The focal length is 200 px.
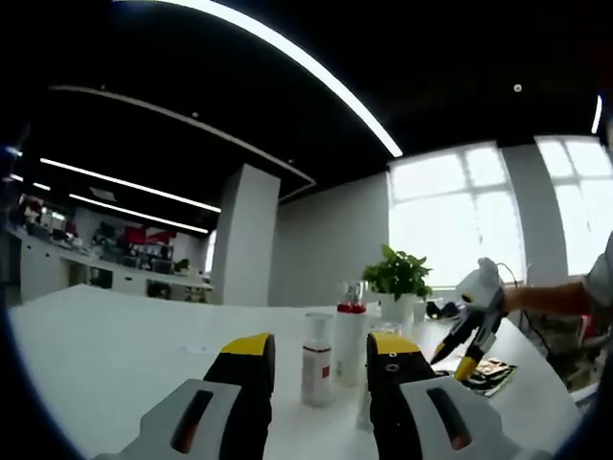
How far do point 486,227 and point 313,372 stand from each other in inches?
96.81

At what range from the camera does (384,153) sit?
2675 mm

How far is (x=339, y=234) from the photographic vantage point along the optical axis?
10.048 feet

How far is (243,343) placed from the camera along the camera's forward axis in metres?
0.09

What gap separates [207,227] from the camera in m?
4.78

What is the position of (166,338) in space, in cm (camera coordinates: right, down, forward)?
(-31.6, 20.4, 30.3)

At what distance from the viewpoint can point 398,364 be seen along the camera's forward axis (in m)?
0.07

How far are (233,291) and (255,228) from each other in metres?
0.97

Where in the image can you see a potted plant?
(397, 278)

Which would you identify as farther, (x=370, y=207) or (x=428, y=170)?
(x=370, y=207)

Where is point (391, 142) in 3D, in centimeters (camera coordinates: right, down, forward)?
(89.2, -118.6, 210.2)

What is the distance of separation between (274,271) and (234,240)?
1.41m

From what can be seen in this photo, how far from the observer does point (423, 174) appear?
2.35m

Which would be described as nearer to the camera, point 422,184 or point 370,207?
point 422,184

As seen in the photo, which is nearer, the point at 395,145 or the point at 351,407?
the point at 351,407

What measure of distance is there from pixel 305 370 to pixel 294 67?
7.776 ft

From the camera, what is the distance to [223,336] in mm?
425

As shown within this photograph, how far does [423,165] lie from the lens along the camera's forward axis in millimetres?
2363
